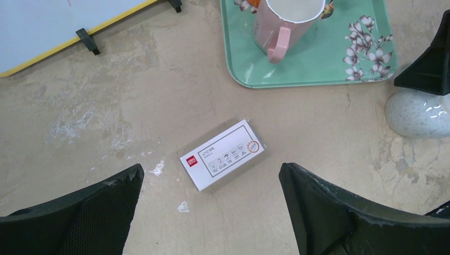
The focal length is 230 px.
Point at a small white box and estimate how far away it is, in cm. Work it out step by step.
Pixel: (227, 151)
Endpoints: (189, 175), (254, 134)
Span in the image = √((254 - 189)² + (175 - 134)²) = 77 px
Real span ≈ 11.0 cm
Depth = focal length · real span / span in the image = 230 · 11.0 / 77 = 32.9 cm
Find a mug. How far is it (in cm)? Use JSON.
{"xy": [286, 17], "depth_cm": 29.9}
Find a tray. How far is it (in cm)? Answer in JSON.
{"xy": [344, 52], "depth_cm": 40.9}
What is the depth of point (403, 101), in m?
0.368
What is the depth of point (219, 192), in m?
0.351
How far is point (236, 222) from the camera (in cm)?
34.6
